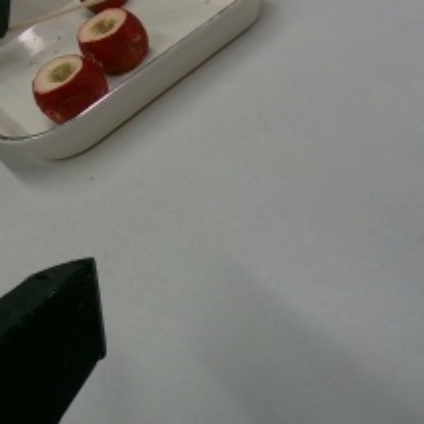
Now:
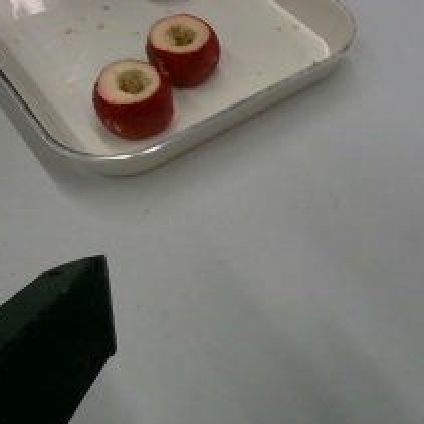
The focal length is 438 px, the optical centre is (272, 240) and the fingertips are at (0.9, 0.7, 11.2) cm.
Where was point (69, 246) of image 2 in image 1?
[30, 224]
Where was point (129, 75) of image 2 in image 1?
[60, 69]
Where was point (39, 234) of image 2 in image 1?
[5, 221]
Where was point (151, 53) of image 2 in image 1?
[83, 49]
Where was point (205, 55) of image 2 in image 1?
[127, 34]
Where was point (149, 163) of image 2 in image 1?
[91, 138]
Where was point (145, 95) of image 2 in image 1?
[70, 77]
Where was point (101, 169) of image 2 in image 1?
[49, 154]
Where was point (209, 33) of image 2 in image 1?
[127, 15]
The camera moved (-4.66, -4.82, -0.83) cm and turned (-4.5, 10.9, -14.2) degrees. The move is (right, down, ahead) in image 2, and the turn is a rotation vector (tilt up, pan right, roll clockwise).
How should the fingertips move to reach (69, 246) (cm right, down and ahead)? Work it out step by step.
Same point in image 1: (30, 224)
Lens distortion: small
Corrected for the turn = (30, 224) rotated by (4.5, -10.9, 14.2) degrees = (-78, 106)
Parallax in x = -78 - 69 = -147 px
Pixels from centre = -78 - 272 = -350 px
Depth = (focal length * move right - pixels from centre * move ahead) / parallax = (438 * (-4.66) - (-350) * (-0.83)) / (-147) = (-2041.08 - 290.5) / (-147) = -2331.58 / (-147) = 15.9 cm
Right of the camera = (x - centre x) * depth / focal length = (69 - 272) * 15.9 / 438 = -7.4 cm
Down from the camera = (y - centre y) * depth / focal length = (246 - 240) * 15.9 / 438 = 0.2 cm
From the fingertips = (right, down, depth) - fingertips = (-7.4, 0.2, 15.9) - (0.9, 0.7, 11.2) = (-8.3, -0.5, 4.7) cm
Would the fingertips close on that exact spot? no
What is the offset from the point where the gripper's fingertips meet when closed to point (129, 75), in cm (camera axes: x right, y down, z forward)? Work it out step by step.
Same point in image 1: (60, 69)
Lens distortion: small
Corrected for the turn = (60, 69) rotated by (4.5, -10.9, 14.2) degrees = (-2, -61)
Parallax in y = -61 - 75 = -136 px
Pixels from centre = -61 - 240 = -301 px
Depth = (focal length * move down - pixels from centre * move ahead) / parallax = (438 * (-4.82) - (-301) * (-0.83)) / (-136) = (-2111.16 - 249.83) / (-136) = -2360.99 / (-136) = 17.4 cm
Right of the camera = (x - centre x) * depth / focal length = (129 - 272) * 17.4 / 438 = -5.7 cm
Down from the camera = (y - centre y) * depth / focal length = (75 - 240) * 17.4 / 438 = -6.6 cm
From the fingertips = (right, down, depth) - fingertips = (-5.7, -6.6, 17.4) - (0.9, 0.7, 11.2) = (-6.6, -7.3, 6.2) cm
Would the fingertips close on that exact spot? no
